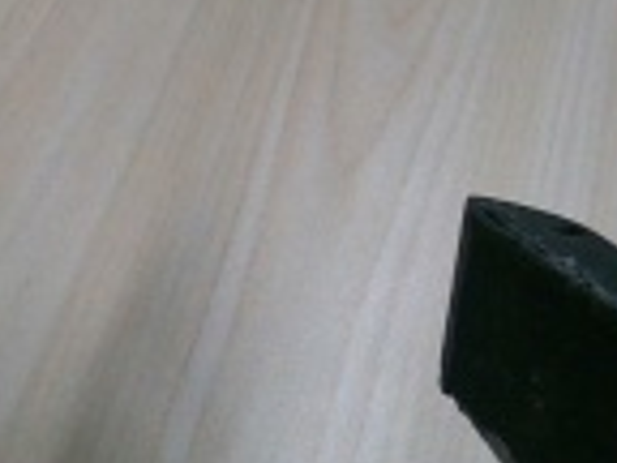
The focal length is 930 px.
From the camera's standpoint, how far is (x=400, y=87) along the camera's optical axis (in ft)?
0.63

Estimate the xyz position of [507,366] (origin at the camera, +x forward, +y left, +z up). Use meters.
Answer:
(0.094, -0.018, -0.013)

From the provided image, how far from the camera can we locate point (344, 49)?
19.0cm

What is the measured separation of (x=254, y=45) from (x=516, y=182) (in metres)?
0.06

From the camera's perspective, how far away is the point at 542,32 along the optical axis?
214 millimetres

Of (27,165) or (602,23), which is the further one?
(602,23)

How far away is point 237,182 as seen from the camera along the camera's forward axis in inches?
6.56

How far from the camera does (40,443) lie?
133 mm

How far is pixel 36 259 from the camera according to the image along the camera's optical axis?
14.4cm

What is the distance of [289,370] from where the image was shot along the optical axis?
15.5 cm

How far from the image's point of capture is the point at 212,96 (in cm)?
17.2

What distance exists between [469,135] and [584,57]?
40mm

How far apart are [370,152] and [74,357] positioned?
7.1 cm

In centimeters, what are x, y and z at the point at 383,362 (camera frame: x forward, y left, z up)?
(16.3, -1.1, -2.2)

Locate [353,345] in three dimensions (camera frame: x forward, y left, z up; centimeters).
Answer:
(16.2, -0.7, -1.9)

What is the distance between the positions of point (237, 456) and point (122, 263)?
35 mm

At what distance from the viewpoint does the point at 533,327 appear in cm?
9.0
